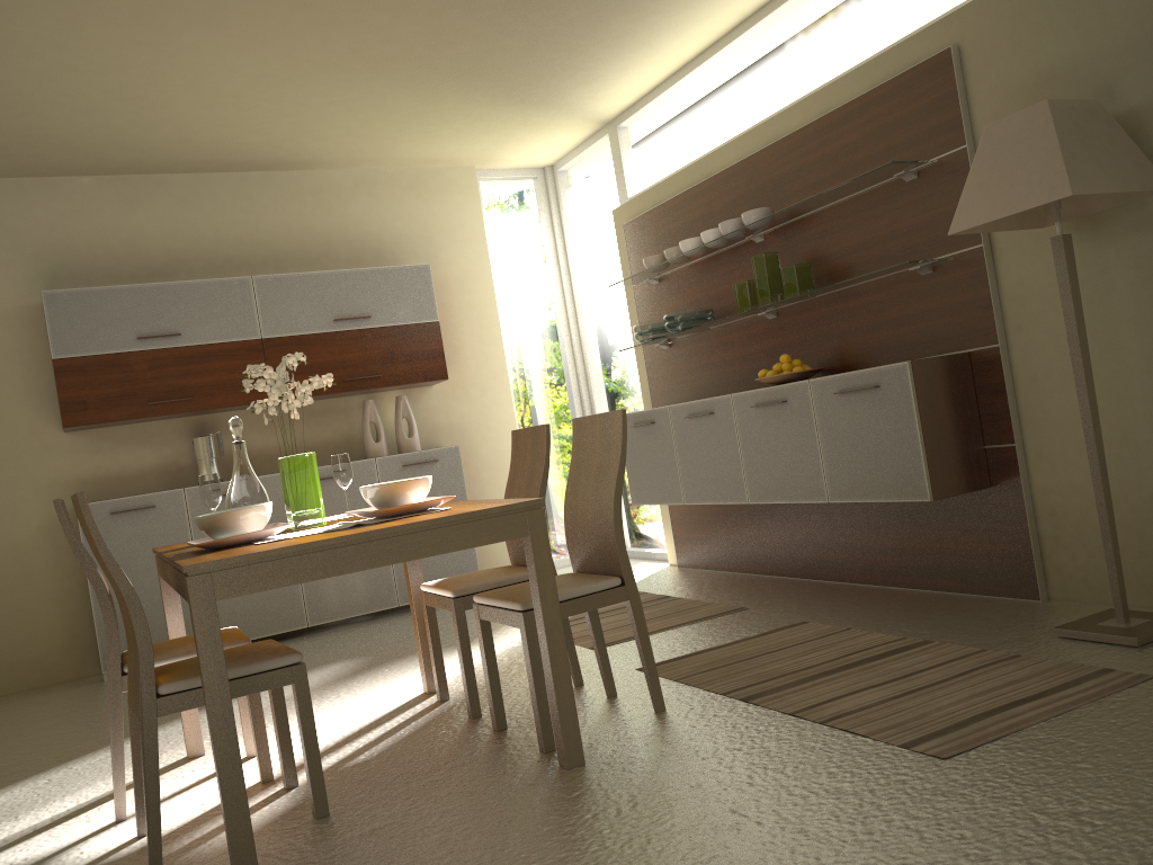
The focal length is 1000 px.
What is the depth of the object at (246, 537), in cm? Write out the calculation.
Edges: (191, 545), (291, 524)
True size ~ 31.2 cm
Size in pixels = sqrt((291 - 191)**2 + (545 - 524)**2) = 102 px
Depth = focal length * true size / size in pixels = 1000 * 31.2 / 102 = 305.9 cm
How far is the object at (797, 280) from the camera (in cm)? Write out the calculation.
Edges: (793, 264), (797, 295)
True size ~ 14.9 cm
Size in pixels = sqrt((797 - 793)**2 + (295 - 264)**2) = 31 px
Depth = focal length * true size / size in pixels = 1000 * 14.9 / 31 = 480.6 cm
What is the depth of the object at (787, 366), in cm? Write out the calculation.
Edges: (757, 376), (810, 366)
True size ~ 26.2 cm
Size in pixels = sqrt((810 - 757)**2 + (376 - 366)**2) = 54 px
Depth = focal length * true size / size in pixels = 1000 * 26.2 / 54 = 485.2 cm
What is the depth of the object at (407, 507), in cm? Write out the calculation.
Edges: (347, 516), (455, 498)
True size ~ 35.1 cm
Size in pixels = sqrt((455 - 347)**2 + (516 - 498)**2) = 109 px
Depth = focal length * true size / size in pixels = 1000 * 35.1 / 109 = 322.0 cm
